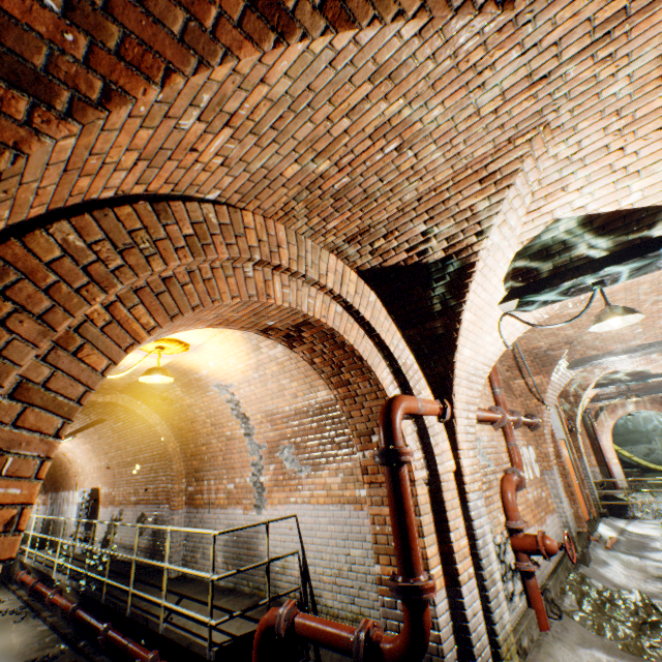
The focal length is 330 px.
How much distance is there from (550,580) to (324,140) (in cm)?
704

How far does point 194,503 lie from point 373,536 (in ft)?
17.6

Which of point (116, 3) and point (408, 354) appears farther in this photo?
point (408, 354)

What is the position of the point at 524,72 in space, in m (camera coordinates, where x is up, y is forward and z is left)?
(1.55, 1.99, -1.17)

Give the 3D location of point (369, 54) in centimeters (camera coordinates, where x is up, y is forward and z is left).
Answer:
(142, 170, -20)

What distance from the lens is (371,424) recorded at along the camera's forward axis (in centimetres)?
383

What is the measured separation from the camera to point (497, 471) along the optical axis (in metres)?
5.27

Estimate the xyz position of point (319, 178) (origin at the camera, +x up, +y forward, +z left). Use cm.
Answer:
(119, 257, 9)

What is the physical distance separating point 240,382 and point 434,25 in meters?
5.25

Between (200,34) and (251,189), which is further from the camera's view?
(251,189)

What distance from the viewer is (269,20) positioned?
138 centimetres

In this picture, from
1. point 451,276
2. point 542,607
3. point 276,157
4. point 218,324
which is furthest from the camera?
point 542,607

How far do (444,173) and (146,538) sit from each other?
10.6 m

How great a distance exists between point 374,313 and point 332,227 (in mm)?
1054

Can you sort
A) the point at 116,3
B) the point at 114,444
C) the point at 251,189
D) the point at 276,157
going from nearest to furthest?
the point at 116,3
the point at 276,157
the point at 251,189
the point at 114,444

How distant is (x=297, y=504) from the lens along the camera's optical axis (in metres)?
5.41

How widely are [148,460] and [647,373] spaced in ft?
49.0

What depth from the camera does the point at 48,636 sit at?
284 inches

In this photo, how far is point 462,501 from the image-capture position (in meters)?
3.78

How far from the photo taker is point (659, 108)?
7.30 feet

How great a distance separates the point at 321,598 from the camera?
4.75 m

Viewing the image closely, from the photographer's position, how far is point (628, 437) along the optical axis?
966 inches

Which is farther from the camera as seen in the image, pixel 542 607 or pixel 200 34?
pixel 542 607
